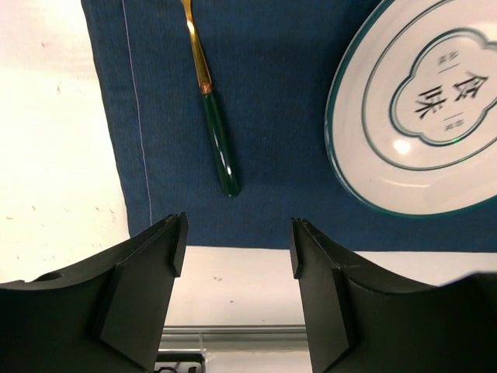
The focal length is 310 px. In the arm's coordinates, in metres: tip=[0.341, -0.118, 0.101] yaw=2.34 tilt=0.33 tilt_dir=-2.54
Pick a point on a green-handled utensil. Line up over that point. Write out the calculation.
Green-handled utensil: pixel (227, 169)
Going straight down, the gripper lands at: (234, 150)
Gap right in the picture ≈ -0.005 m
Gap up in the picture ≈ -0.013 m
Picture right, in the arm's axes = (cos(yaw), sin(yaw)) = (cos(2.34), sin(2.34)) = (-0.696, 0.718)
Picture up, in the arm's axes = (-sin(yaw), cos(yaw)) = (-0.718, -0.696)
Move = gap right · picture right + gap up · picture up = -0.005 · (-0.696, 0.718) + (-0.013) · (-0.718, -0.696) = (0.013, 0.005) m
Goal = tip + move = (0.341, -0.118) + (0.013, 0.005) = (0.354, -0.113) m
Distance to move = √(0.013² + 0.005²) = 0.014 m
Lined up before moving (within 0.02 m)? 0.014 < 0.02, so yes
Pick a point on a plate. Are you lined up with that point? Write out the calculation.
Plate: pixel (411, 120)
Going straight down, the gripper lands at: (234, 150)
Gap right in the picture ≈ 0.124 m
Gap up in the picture ≈ 0.023 m
Picture right, in the arm's axes = (cos(yaw), sin(yaw)) = (cos(2.34), sin(2.34)) = (-0.696, 0.718)
Picture up, in the arm's axes = (-sin(yaw), cos(yaw)) = (-0.718, -0.696)
Move = gap right · picture right + gap up · picture up = 0.124 · (-0.696, 0.718) + 0.023 · (-0.718, -0.696) = (-0.103, 0.073) m
Goal = tip + move = (0.341, -0.118) + (-0.103, 0.073) = (0.238, -0.045) m
Distance to move = √((-0.103)² + 0.073²) = 0.126 m
Lined up (within 0.02 m)? 0.126 ≥ 0.02, so no
